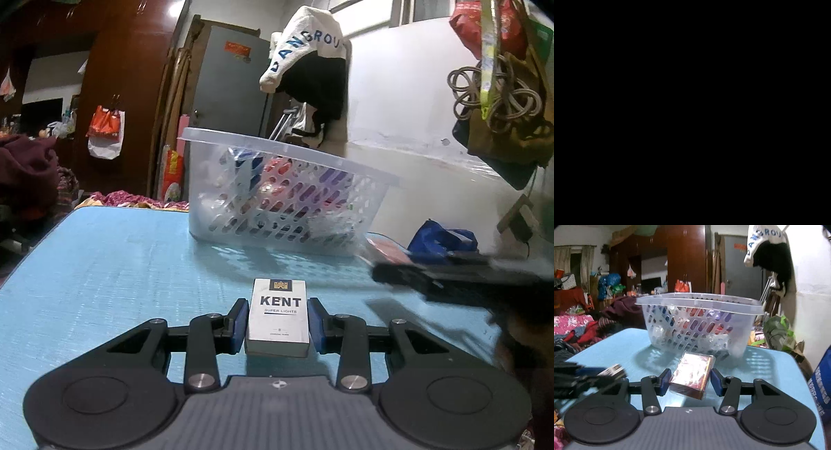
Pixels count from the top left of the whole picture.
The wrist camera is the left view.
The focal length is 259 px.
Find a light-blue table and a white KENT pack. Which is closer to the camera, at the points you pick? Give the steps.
Light-blue table: at (104, 263), depth ≈ 20.9 cm
White KENT pack: at (278, 317), depth ≈ 13.0 cm
Comparison: 13.0 < 20.9
Closer to the camera: white KENT pack
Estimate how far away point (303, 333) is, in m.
0.122
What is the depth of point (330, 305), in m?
0.240
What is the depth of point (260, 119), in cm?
253.5
